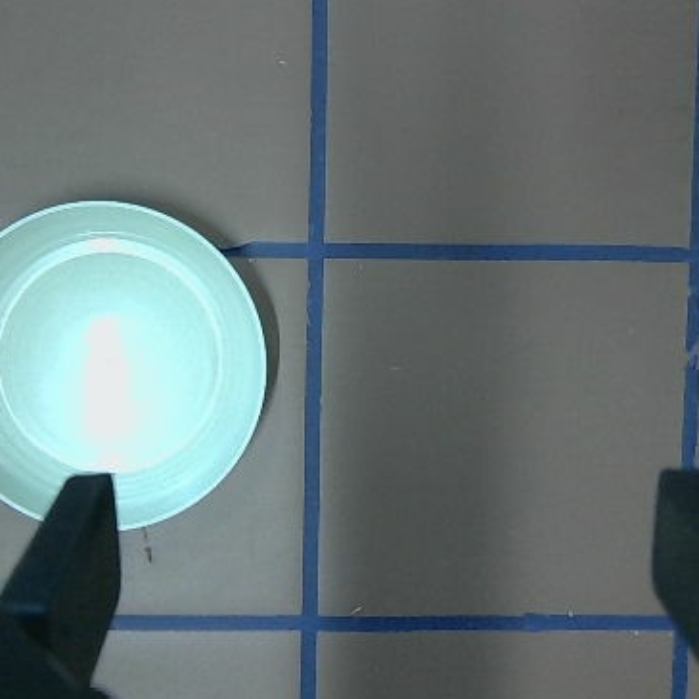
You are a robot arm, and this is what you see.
In order to align with the plate seen at column 102, row 345, should the arm translate left or right? Use a full sentence.
Answer:
In the photo, the plate seen at column 102, row 345 is found to the left of the gripper.
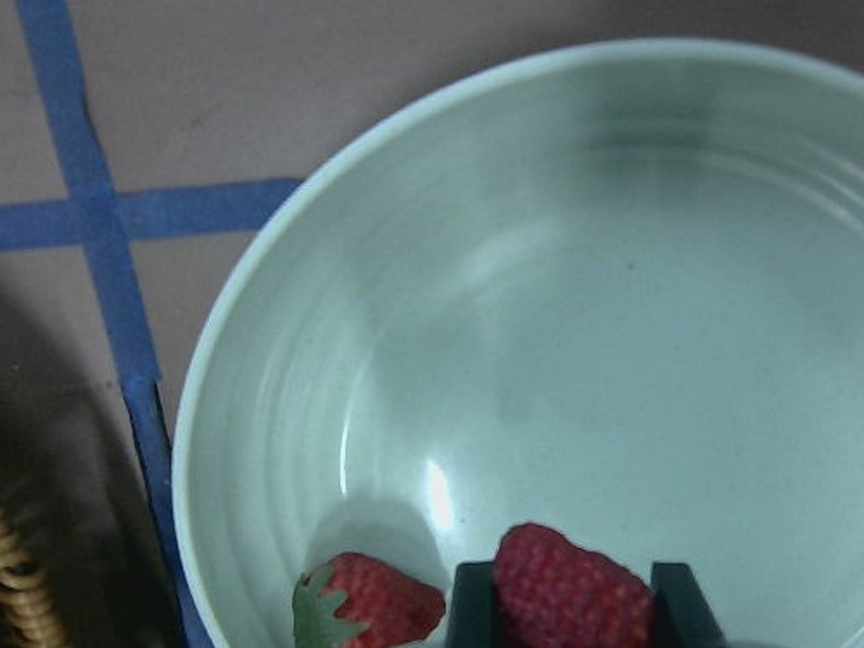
In order to align with the plate seen at column 698, row 303, should the arm translate left or right? Use a full sentence.
Answer:
In the photo, the plate seen at column 698, row 303 is found to the right of the gripper.
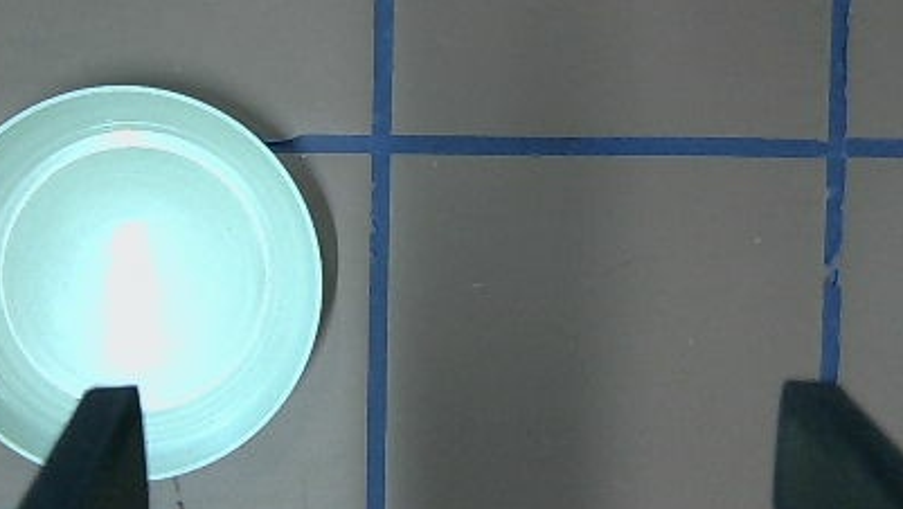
In order to align with the plate seen at column 122, row 239, should the arm translate left or right? Use a full sentence.
Answer:
In the photo, the plate seen at column 122, row 239 is found to the left of the gripper.
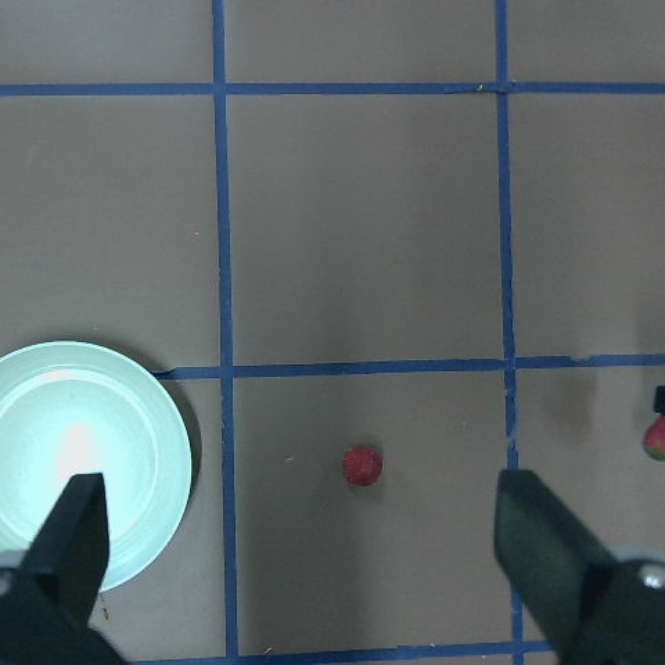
In order to align with the plate seen at column 58, row 409, should the arm translate left or right? Use a full sentence.
Answer:
In the photo, the plate seen at column 58, row 409 is found to the left of the gripper.
